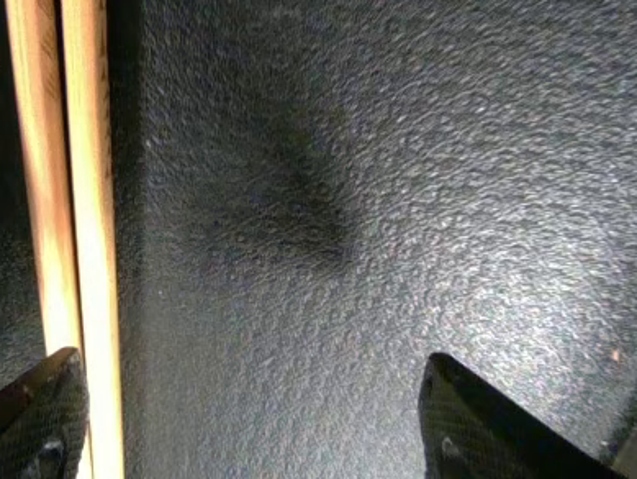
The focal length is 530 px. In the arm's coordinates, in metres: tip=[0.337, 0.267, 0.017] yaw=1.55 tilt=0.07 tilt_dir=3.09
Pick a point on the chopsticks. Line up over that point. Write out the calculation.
Chopsticks: pixel (63, 135)
Where the gripper would land: (245, 307)
Error right in the image ≈ -0.033 m
Error up in the image ≈ 0.040 m
Image right, in the arm's axes = (cos(yaw), sin(yaw)) = (cos(1.55), sin(1.55)) = (0.021, 1.000)
Image up, in the arm's axes = (-sin(yaw), cos(yaw)) = (-1.000, 0.021)
Move = error right × image right + error up × image up = -0.033 × (0.021, 1.000) + 0.040 × (-1.000, 0.021) = (-0.041, -0.032) m
Goal = tip + move = (0.337, 0.267) + (-0.041, -0.032) = (0.296, 0.235) m
Length of the move = √((-0.041)² + (-0.032)²) = 0.052 m
Lined up before the move (within 0.02 m)? 0.052 ≥ 0.02, so no
